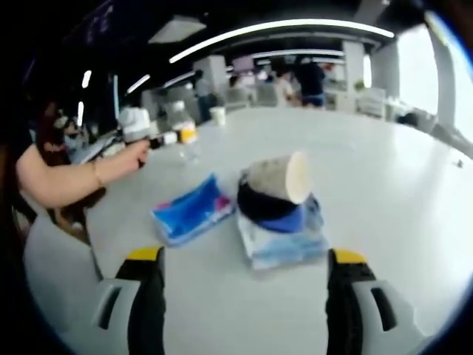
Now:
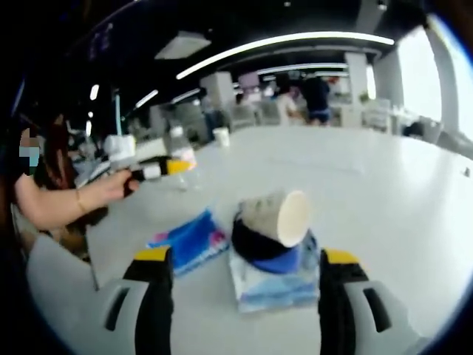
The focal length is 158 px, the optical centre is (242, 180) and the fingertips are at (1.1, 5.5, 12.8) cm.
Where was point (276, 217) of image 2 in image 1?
[283, 173]
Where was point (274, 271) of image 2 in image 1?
[281, 230]
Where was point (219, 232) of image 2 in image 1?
[224, 198]
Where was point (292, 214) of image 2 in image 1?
[297, 172]
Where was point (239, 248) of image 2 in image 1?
[246, 209]
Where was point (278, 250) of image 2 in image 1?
[284, 210]
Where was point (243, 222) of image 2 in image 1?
[249, 185]
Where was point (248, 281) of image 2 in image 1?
[257, 240]
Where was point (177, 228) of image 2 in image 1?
[180, 198]
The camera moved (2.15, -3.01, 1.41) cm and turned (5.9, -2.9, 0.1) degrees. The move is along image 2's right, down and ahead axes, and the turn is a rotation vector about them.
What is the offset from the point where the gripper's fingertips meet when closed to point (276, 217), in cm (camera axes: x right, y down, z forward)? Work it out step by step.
Same point in image 1: (283, 173)
Lens distortion: small
With the camera's turn undone = (283, 173) rotated by (-5.9, 2.9, -0.1) degrees = (292, 189)
Parallax in y = 189 − 217 = -28 px
Pixels from centre = 189 − 180 = 9 px
Depth = (focal length × move down − pixels from centre × move ahead) ÷ parallax = (158 × (-3.01) − 9 × 1.41) ÷ (-28) = (-475.58 − 12.69) ÷ (-28) = -488.27 ÷ (-28) = 17.4 cm
Right of the camera ≈ 3.8 cm
Down from the camera ≈ 4.3 cm
Offset = (right, down, depth) − fingertips = (3.8, 4.3, 17.4) − (1.1, 5.5, 12.8) = (2.7, -1.2, 4.6) cm
Between the fingers? no
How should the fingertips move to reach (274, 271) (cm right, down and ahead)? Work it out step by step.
Same point in image 1: (281, 230)
Lens distortion: too large to triangulate
Depth by eye ≈ 17.9 cm
Right of the camera ≈ 4.2 cm
Down from the camera ≈ 11.8 cm
Offset = (right, down, depth) − fingertips = (4.2, 11.8, 17.9) − (1.1, 5.5, 12.8) = (3.1, 6.3, 5.1) cm
Between the fingers? no
